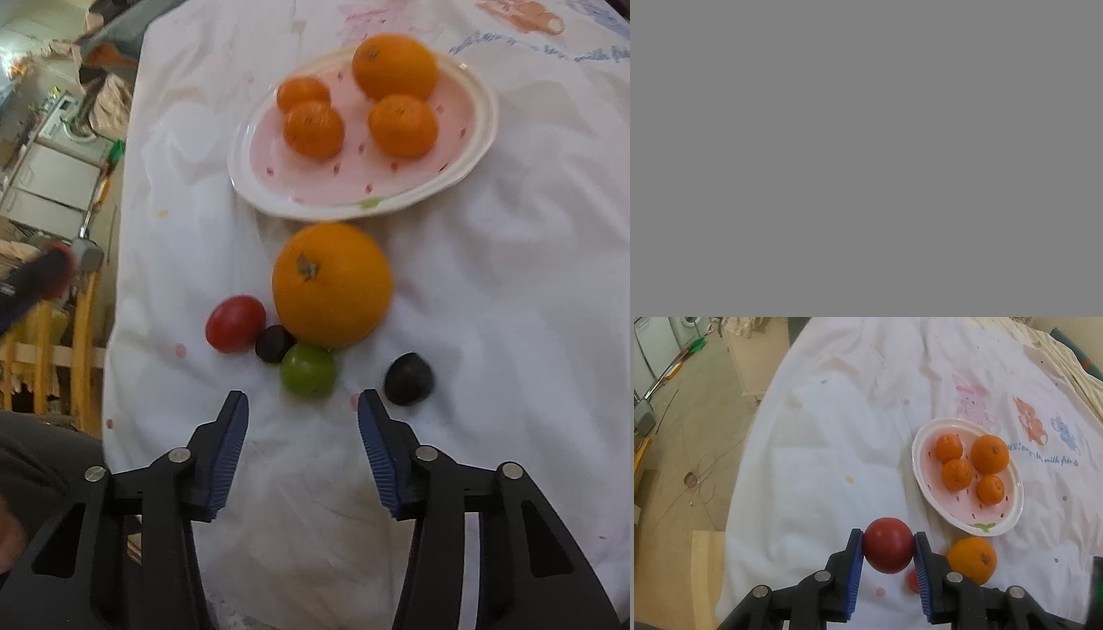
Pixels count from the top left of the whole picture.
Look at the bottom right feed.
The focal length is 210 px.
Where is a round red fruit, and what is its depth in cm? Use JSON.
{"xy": [888, 550], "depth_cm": 10.5}
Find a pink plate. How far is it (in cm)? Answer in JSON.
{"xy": [1005, 526], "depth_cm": 25.6}
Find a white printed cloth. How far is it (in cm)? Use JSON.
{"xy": [852, 418], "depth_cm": 28.3}
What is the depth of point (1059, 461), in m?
0.362
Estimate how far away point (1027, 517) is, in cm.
28.4
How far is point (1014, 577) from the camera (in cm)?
23.8
